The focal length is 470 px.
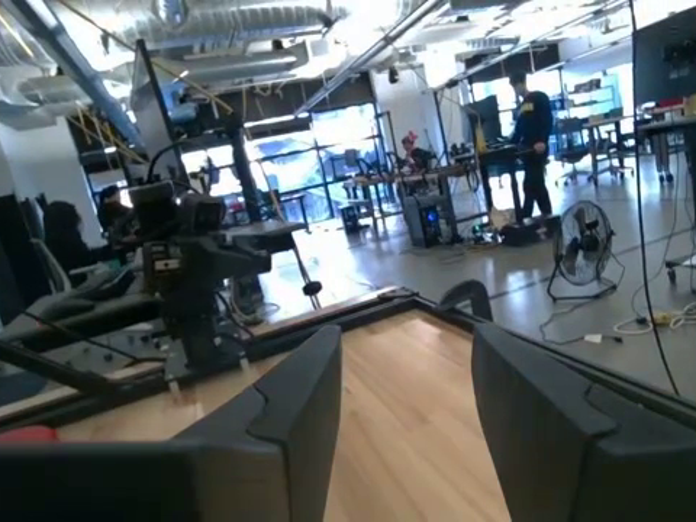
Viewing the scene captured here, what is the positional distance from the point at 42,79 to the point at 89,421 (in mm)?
5603

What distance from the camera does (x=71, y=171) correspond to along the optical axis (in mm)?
5704

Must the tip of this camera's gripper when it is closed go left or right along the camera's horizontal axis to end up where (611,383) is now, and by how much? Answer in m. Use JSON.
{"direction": "right", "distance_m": 0.243}

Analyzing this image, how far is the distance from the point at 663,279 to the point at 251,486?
342.7 cm

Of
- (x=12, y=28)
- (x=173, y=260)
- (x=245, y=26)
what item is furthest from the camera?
(x=245, y=26)

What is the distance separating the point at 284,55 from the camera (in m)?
5.57

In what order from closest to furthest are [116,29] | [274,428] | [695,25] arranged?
[274,428] → [695,25] → [116,29]

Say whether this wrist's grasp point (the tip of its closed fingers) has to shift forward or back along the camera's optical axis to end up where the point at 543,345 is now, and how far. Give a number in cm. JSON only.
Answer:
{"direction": "forward", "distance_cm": 43.7}

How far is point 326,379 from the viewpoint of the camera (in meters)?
0.08

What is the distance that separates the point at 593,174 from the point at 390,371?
5431 mm

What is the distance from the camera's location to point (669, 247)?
333.4 cm

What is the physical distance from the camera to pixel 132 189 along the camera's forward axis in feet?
2.02

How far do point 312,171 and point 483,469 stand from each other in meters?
5.45

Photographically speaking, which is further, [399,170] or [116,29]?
[399,170]

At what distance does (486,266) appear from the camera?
4.01 meters

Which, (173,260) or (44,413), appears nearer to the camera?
(173,260)

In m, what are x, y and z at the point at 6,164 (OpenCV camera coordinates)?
(-3.847, -1.087, 5.420)

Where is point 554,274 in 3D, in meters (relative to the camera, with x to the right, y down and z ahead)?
(1.389, 0.093, 3.103)

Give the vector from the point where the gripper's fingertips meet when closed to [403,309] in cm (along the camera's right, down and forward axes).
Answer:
(8.5, 6.7, 72.0)

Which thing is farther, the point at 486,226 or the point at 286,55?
the point at 286,55

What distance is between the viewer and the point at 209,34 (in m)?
4.53

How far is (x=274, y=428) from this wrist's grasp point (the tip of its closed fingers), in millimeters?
54

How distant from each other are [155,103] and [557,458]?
1.19m

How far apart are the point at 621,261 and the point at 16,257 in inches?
249.15

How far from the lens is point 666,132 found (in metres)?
2.53

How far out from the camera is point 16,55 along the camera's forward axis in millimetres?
3915

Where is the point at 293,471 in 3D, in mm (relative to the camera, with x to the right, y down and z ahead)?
(-7, 28, 63)
